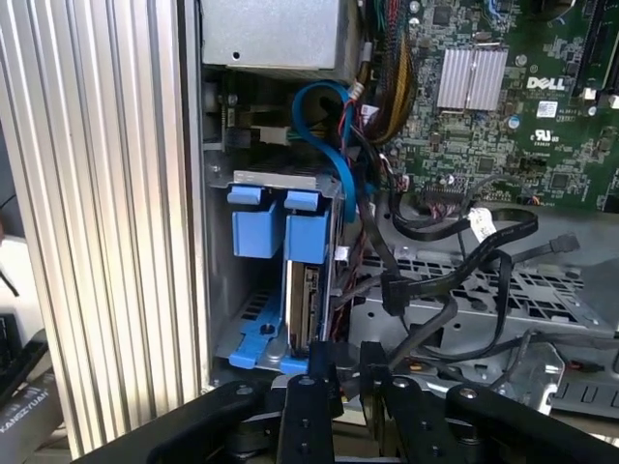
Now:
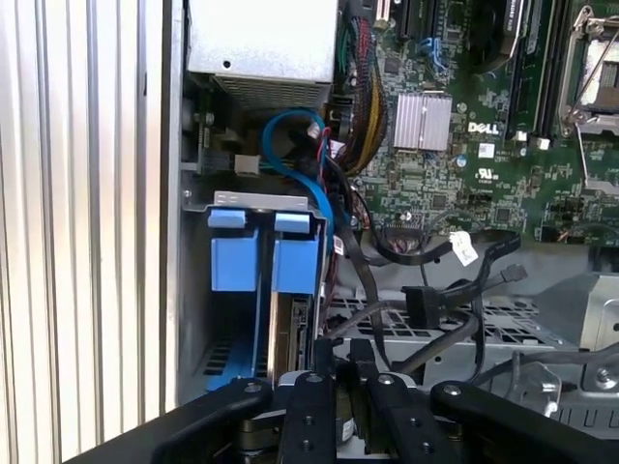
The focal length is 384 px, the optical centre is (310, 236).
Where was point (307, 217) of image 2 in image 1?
[315, 195]
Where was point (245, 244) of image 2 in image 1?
[261, 217]
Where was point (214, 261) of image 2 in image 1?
[235, 231]
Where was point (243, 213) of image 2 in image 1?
[259, 190]
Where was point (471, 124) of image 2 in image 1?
[531, 79]
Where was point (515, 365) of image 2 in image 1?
[523, 344]
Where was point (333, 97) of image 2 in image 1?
[374, 54]
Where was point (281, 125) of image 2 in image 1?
[309, 96]
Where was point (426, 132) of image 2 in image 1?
[474, 91]
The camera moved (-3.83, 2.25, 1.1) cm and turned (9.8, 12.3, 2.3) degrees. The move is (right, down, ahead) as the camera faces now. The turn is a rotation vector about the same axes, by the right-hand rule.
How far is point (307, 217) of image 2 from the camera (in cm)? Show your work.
Same point in image 1: (315, 195)
Lens distortion: small
Corrected for the turn = (315, 195) rotated by (-9.8, -12.3, -2.3) degrees = (231, 262)
Disparity in x = 231 - 307 = -76 px
Pixels from centre = 231 - 310 = -79 px
Depth = (focal length × move right - pixels from centre × move ahead) / disparity = (384 × (-3.83) - (-79) × 1.1) / (-76) = (-1470.72 - (-86.9)) / (-76) = -1383.82 / (-76) = 18.2 cm
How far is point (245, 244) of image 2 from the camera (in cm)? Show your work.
Same point in image 1: (261, 217)
Lens distortion: small
Corrected for the turn = (261, 217) rotated by (-9.8, -12.3, -2.3) degrees = (173, 288)
Disparity in x = 173 - 245 = -72 px
Pixels from centre = 173 - 310 = -137 px
Depth = (focal length × move right - pixels from centre × move ahead) / disparity = (384 × (-3.83) - (-137) × 1.1) / (-72) = (-1470.72 - (-150.7)) / (-72) = -1320.02 / (-72) = 18.3 cm
